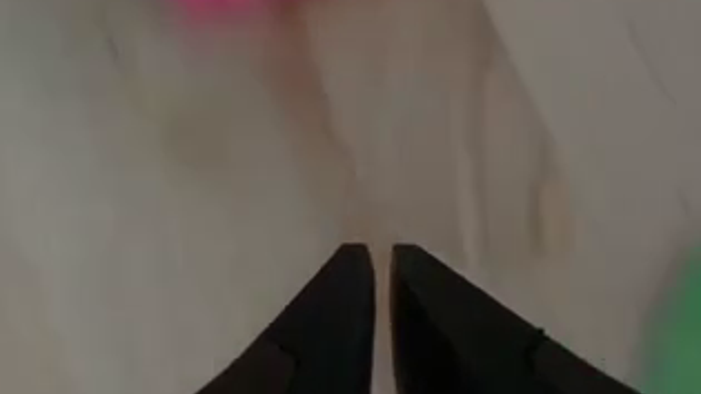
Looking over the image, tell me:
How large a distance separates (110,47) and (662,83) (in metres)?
0.143

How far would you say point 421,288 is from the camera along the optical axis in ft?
0.291

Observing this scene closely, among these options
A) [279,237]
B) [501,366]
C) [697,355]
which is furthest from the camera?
[279,237]

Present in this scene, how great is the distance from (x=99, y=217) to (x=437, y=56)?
9.9 cm

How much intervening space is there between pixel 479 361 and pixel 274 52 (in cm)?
13.3

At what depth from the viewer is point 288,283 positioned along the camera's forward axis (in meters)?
0.181

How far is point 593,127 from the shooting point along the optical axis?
17.2 centimetres

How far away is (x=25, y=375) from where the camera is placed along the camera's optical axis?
0.191m

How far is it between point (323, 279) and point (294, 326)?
0.015 m

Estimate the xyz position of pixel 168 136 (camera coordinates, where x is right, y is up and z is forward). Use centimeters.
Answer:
(-4.9, 1.6, 19.0)

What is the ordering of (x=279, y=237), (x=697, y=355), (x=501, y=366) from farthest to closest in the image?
(x=279, y=237), (x=697, y=355), (x=501, y=366)

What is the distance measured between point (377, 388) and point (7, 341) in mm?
101

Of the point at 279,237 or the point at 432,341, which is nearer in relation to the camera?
the point at 432,341

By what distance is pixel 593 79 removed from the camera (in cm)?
17.3

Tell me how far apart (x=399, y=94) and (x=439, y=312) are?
0.106 meters

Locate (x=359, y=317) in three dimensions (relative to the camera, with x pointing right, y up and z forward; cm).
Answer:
(0.1, -1.3, 8.0)

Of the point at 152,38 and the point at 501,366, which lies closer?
the point at 501,366

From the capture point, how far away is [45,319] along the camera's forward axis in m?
0.191

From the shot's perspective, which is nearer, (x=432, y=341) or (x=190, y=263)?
(x=432, y=341)

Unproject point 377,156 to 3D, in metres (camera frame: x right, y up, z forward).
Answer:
(0.007, 0.010, 0.180)

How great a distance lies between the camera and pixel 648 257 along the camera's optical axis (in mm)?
168

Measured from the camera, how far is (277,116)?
18.6 cm

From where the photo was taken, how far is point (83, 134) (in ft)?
0.639
